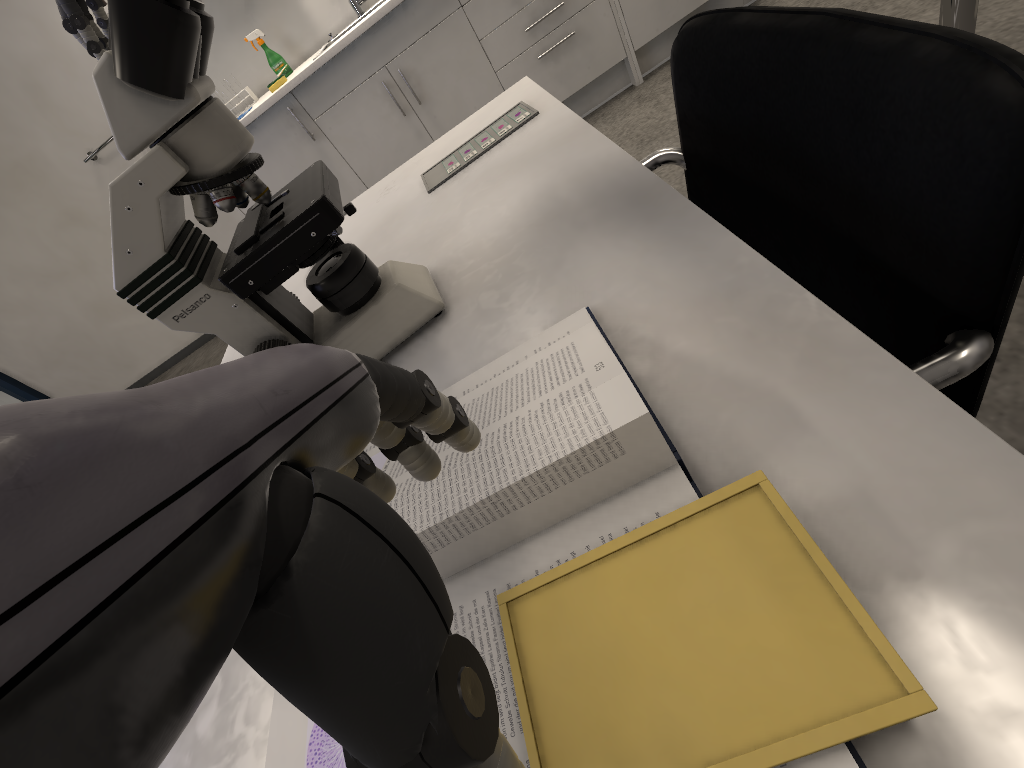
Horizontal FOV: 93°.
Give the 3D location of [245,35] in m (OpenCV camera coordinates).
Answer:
(-1.383, -1.808, 2.500)

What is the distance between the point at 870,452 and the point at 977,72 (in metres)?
0.24

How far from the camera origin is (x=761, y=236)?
607 millimetres

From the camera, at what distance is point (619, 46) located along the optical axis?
7.747 feet

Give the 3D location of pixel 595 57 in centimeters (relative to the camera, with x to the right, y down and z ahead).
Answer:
(41.1, -160.7, 237.1)

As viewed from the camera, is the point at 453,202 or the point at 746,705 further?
the point at 453,202

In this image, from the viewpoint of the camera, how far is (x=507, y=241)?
1.930 ft

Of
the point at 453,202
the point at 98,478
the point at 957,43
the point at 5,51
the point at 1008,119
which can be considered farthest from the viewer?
the point at 5,51

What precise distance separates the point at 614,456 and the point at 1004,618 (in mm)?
167

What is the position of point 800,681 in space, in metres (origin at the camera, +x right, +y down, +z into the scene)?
(0.113, 0.116, 0.188)

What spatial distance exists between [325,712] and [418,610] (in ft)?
0.06

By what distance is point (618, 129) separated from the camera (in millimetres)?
2304

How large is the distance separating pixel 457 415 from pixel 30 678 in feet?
0.49

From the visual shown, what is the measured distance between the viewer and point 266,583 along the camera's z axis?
0.07 m

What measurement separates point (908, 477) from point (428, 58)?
2.60 metres

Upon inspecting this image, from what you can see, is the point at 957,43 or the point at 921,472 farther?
the point at 957,43

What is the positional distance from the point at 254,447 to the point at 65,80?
11.974 ft

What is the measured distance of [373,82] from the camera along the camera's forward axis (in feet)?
7.40

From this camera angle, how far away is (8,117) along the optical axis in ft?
8.27

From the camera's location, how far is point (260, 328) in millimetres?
509

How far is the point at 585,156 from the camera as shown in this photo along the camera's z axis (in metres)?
0.62

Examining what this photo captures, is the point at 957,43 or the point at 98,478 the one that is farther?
the point at 957,43

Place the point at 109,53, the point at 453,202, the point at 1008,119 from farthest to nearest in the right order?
1. the point at 453,202
2. the point at 109,53
3. the point at 1008,119
